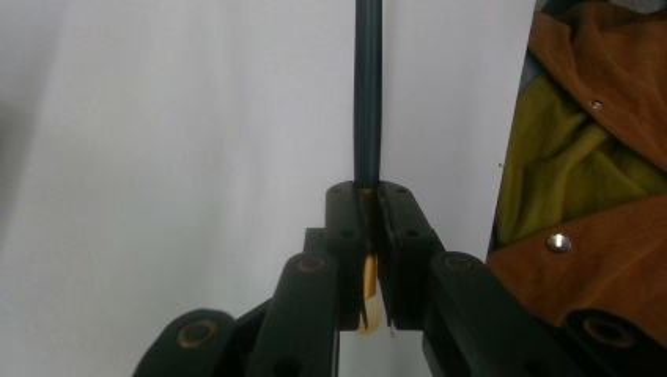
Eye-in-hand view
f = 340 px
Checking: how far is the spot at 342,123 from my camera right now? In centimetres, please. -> Around 18.9 centimetres.
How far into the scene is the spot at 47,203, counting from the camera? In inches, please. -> That's 6.6 inches.
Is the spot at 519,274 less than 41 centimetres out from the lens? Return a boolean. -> True
